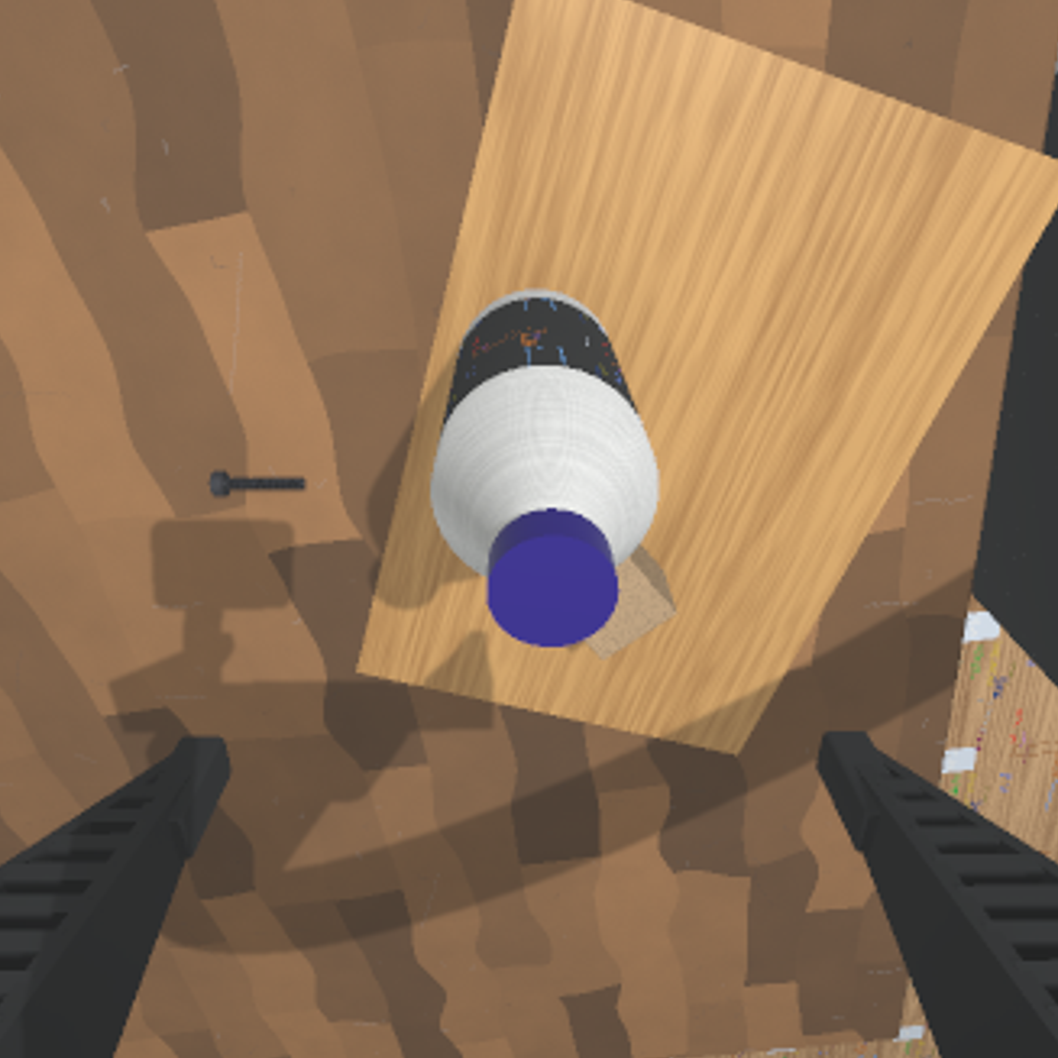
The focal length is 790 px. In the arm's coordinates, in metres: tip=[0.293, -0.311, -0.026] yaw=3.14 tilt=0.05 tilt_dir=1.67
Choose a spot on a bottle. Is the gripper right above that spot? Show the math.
Bottle: pixel (541, 467)
Going straight down, the gripper lands at: (522, 594)
Gap right in the image ≈ 0.005 m
Gap up in the image ≈ 0.019 m
Image right, in the arm's axes = (cos(yaw), sin(yaw)) = (cos(3.14), sin(3.14)) = (-1.000, 0.002)
Image up, in the arm's axes = (-sin(yaw), cos(yaw)) = (-0.002, -1.000)
Move = gap right × image right + gap up × image up = 0.005 × (-1.000, 0.002) + 0.019 × (-0.002, -1.000) = (-0.005, -0.019) m
Target = tip + move = (0.293, -0.311) + (-0.005, -0.019) = (0.288, -0.330) m
Distance to move = √((-0.005)² + (-0.019)²) = 0.01965 m
Lined up (within 0.02 m)? 0.01965 < 0.02, so yes
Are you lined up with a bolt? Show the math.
Bolt: pixel (260, 483)
Going straight down, the gripper lands at: (522, 594)
Gap right in the image ≈ -0.112 m
Gap up in the image ≈ -0.045 m (measured in the arm's xy plane; from this camera angle, the point appears above the landing spot)
Image right, in the arm's axes = (cos(yaw), sin(yaw)) = (cos(3.14), sin(3.14)) = (-1.000, 0.002)
Image up, in the arm's axes = (-sin(yaw), cos(yaw)) = (-0.002, -1.000)
Move = gap right × image right + gap up × image up = -0.112 × (-1.000, 0.002) + (-0.045) × (-0.002, -1.000) = (0.112, 0.045) m
Target = tip + move = (0.293, -0.311) + (0.112, 0.045) = (0.405, -0.266) m
Distance to move = √(0.112² + 0.045²) = 0.121 m
Lined up (within 0.02 m)? 0.121 ≥ 0.02, so no
